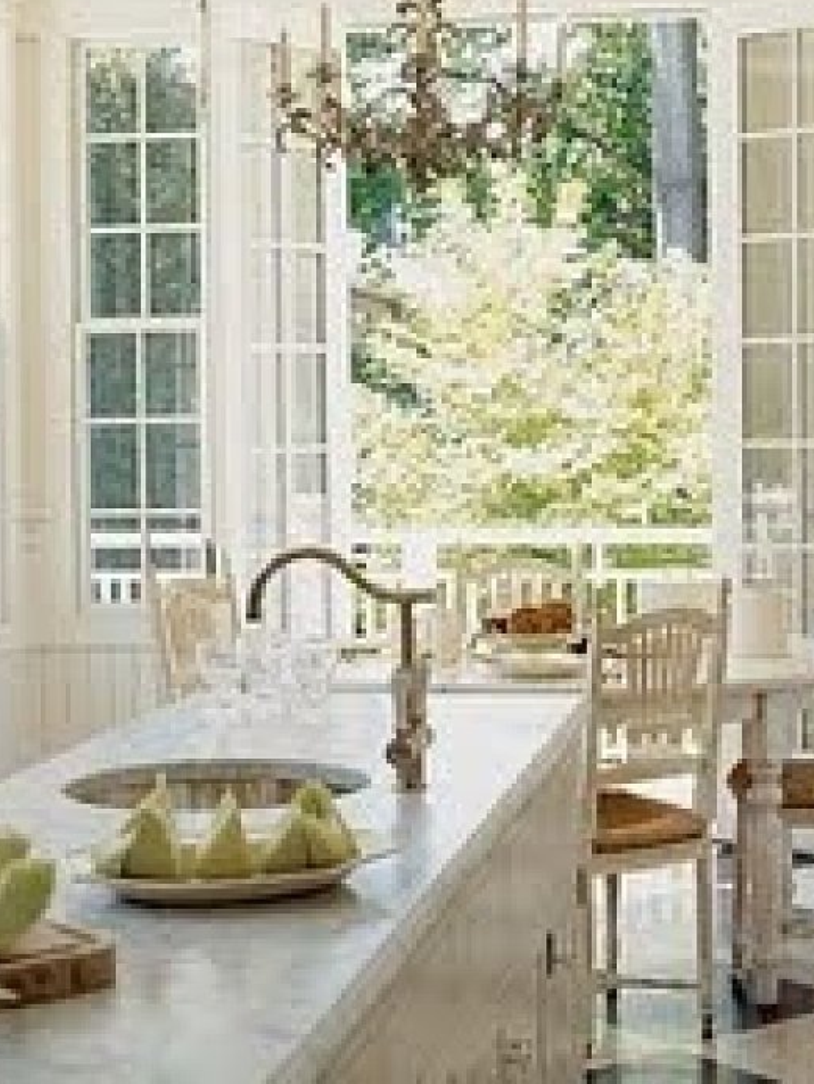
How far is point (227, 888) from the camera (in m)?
2.002
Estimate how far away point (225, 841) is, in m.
2.035
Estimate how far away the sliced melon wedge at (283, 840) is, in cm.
204.1
